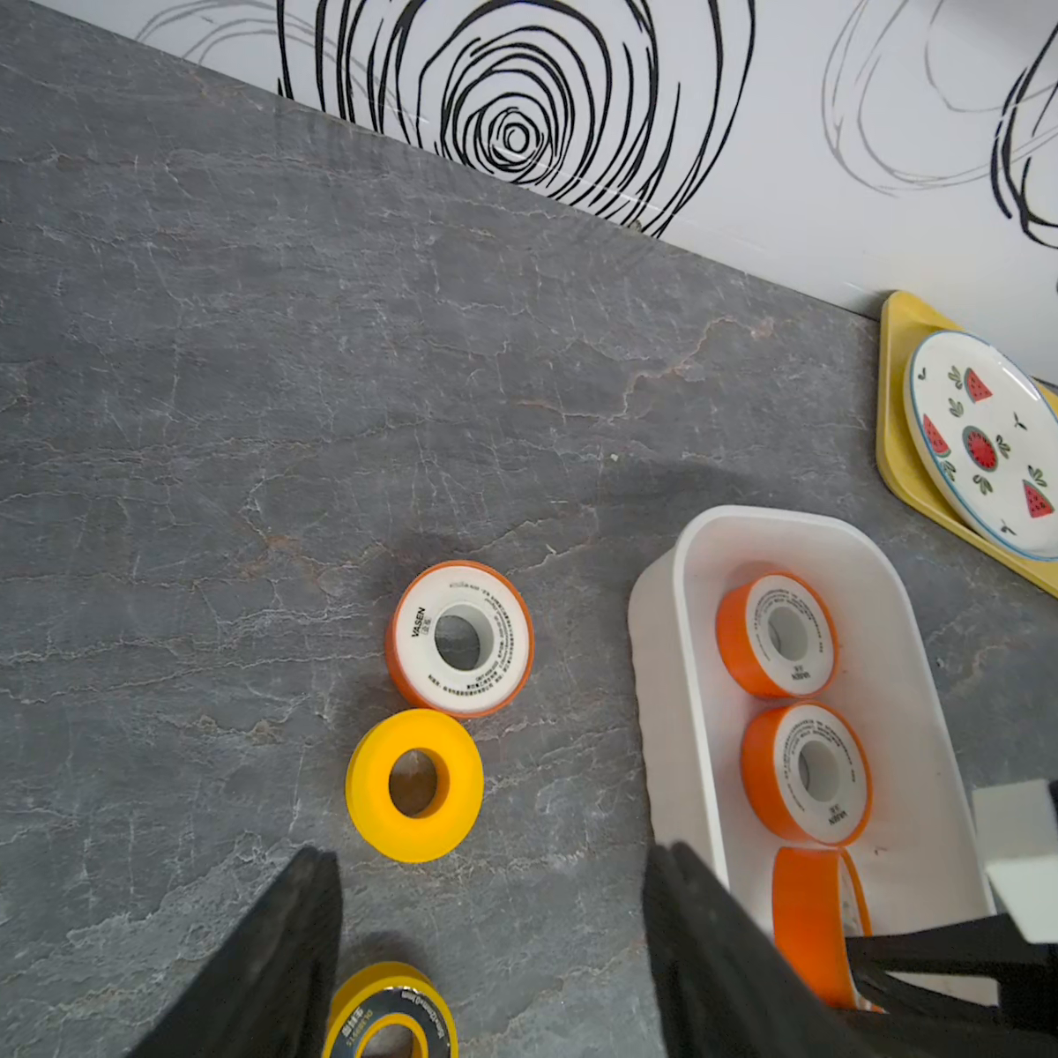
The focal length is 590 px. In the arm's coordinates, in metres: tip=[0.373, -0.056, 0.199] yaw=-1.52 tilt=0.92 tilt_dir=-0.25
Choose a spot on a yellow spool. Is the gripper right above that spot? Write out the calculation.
Yellow spool: at (411, 839)
Going straight down, the gripper lands at: (336, 823)
Gap right in the image ≈ 0.028 m
Gap up in the image ≈ -0.005 m
Image right, in the arm's axes = (cos(yaw), sin(yaw)) = (cos(-1.52), sin(-1.52)) = (0.051, -0.999)
Image up, in the arm's axes = (-sin(yaw), cos(yaw)) = (0.999, 0.051)
Move = gap right × image right + gap up × image up = 0.028 × (0.051, -0.999) + (-0.005) × (0.999, 0.051) = (-0.004, -0.028) m
New position = tip + move = (0.373, -0.056) + (-0.004, -0.028) = (0.369, -0.084) m
Distance to move = √((-0.004)² + (-0.028)²) = 0.028 m
Lined up (within 0.02 m)? 0.028 ≥ 0.02, so no
